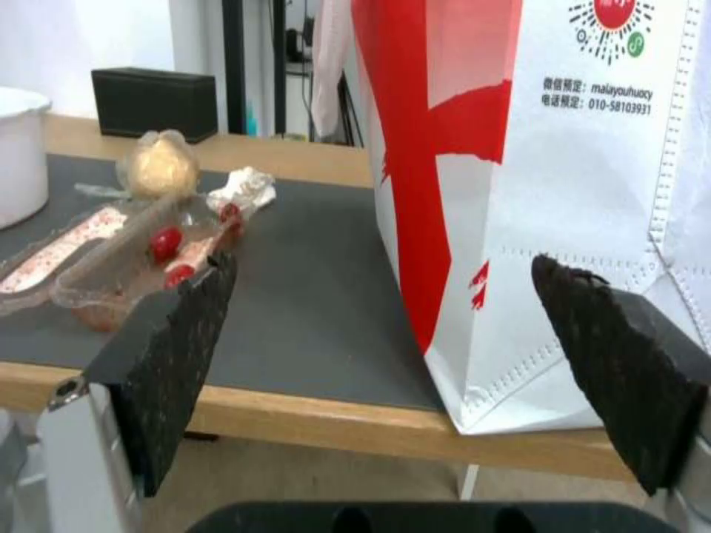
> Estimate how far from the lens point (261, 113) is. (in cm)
It's 136.4 centimetres away.
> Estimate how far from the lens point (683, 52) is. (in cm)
It's 17.1 centimetres away.
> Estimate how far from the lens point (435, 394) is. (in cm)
It's 26.5 centimetres away.
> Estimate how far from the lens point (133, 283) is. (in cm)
It's 32.9 centimetres away.
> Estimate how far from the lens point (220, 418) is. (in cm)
It's 24.9 centimetres away.
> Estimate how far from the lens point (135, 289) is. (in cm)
It's 32.3 centimetres away.
